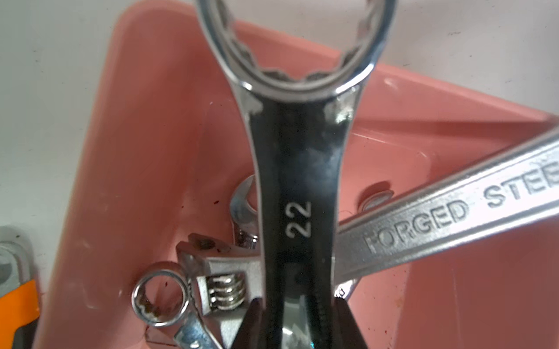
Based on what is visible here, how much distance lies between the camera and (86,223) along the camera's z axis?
0.096 meters

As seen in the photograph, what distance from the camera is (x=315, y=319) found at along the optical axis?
0.078 m

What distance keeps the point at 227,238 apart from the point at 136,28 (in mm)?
112

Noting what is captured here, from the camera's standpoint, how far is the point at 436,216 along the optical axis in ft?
0.330

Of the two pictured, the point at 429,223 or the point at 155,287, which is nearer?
the point at 429,223

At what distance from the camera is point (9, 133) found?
0.536ft

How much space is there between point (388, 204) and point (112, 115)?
0.093 metres

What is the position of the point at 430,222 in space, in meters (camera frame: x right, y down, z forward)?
(0.053, 0.015, 0.102)

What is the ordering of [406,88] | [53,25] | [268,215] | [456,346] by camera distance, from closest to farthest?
[268,215], [406,88], [456,346], [53,25]

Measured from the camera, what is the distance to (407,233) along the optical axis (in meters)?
0.106

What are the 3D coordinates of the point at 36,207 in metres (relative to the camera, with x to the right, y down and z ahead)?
(-0.125, 0.015, 0.166)

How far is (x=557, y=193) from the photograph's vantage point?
0.086m

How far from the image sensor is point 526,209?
0.296ft

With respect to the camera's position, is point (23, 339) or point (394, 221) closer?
point (394, 221)

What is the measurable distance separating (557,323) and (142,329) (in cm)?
17.4

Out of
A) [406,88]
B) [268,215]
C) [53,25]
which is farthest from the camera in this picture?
[53,25]

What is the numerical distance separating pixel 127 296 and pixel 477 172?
0.473 feet

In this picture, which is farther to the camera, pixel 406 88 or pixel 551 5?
pixel 551 5

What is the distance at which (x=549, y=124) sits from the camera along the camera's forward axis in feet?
0.285

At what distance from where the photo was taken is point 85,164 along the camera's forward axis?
8.8 centimetres

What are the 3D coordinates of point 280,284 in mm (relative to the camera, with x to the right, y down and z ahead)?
(1, 26, 78)

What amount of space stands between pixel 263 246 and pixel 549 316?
100 mm

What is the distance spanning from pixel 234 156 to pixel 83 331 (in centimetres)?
9.0
